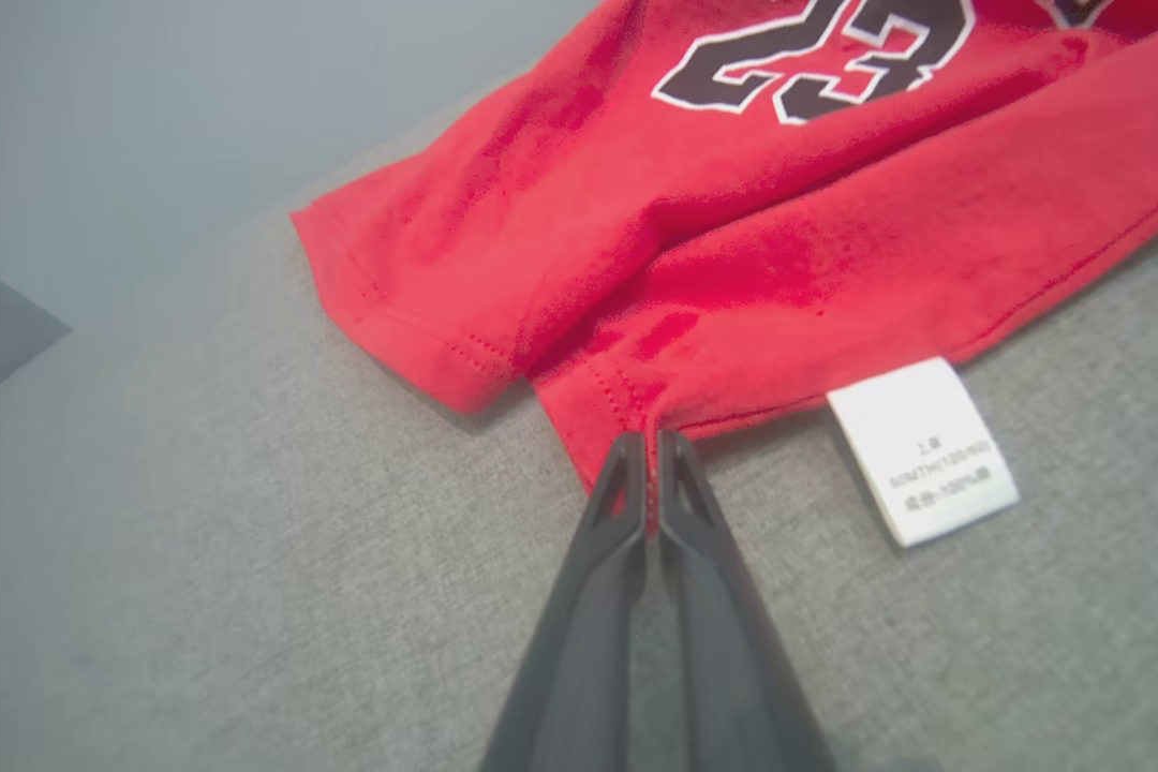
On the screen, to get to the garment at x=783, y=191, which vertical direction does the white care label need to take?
up

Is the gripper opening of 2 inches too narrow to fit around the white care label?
no

